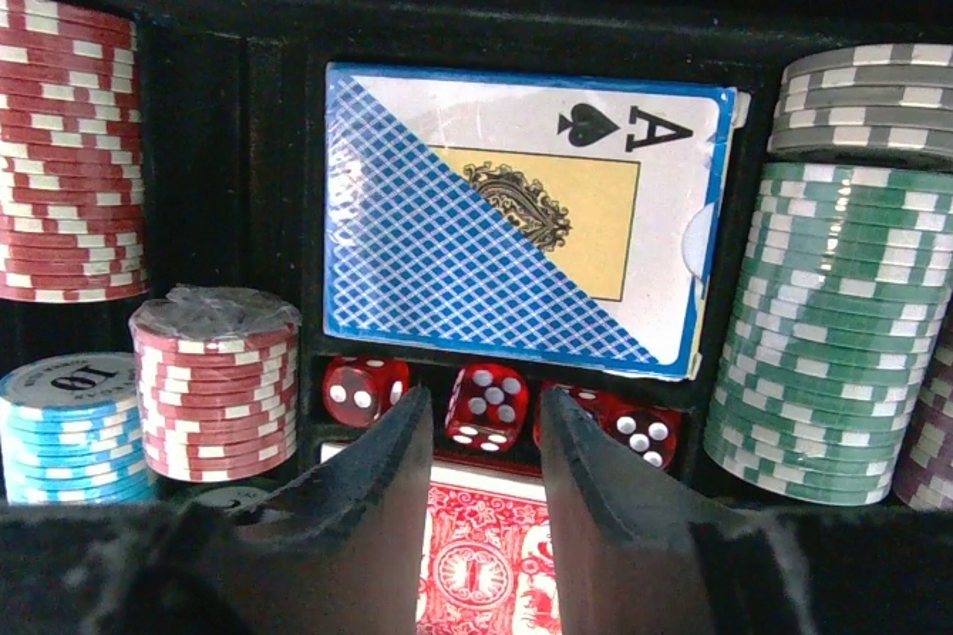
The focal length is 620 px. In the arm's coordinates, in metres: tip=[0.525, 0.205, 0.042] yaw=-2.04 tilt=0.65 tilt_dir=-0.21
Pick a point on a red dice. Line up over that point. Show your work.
Red dice: at (488, 402)
Where the gripper would land: (491, 388)
Offset right in the image ≈ 0.000 m
Offset up in the image ≈ -0.004 m
Image right, in the arm's axes = (cos(yaw), sin(yaw)) = (cos(-2.04), sin(-2.04)) = (-0.452, -0.892)
Image up, in the arm's axes = (-sin(yaw), cos(yaw)) = (0.892, -0.452)
Move = offset right × image right + offset up × image up = 0.000 × (-0.452, -0.892) + (-0.004) × (0.892, -0.452) = (-0.004, 0.002) m
New position = tip + move = (0.525, 0.205) + (-0.004, 0.002) = (0.521, 0.207) m
Length of the move = √((-0.004)² + 0.002²) = 0.004 m
Lined up before moving (within 0.02 m)? 0.004 < 0.02, so yes
